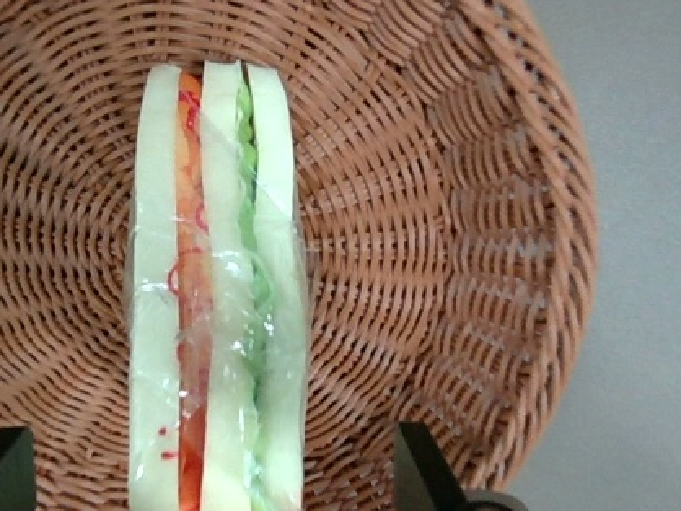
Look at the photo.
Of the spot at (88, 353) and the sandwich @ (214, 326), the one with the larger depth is the spot at (88, 353).
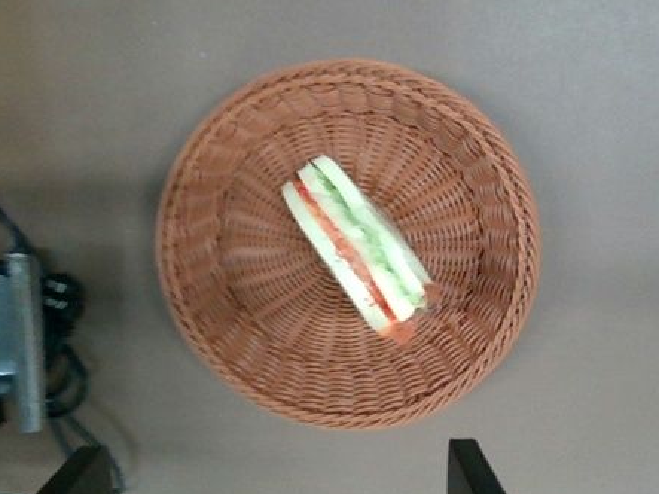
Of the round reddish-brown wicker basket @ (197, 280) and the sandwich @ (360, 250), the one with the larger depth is the round reddish-brown wicker basket.
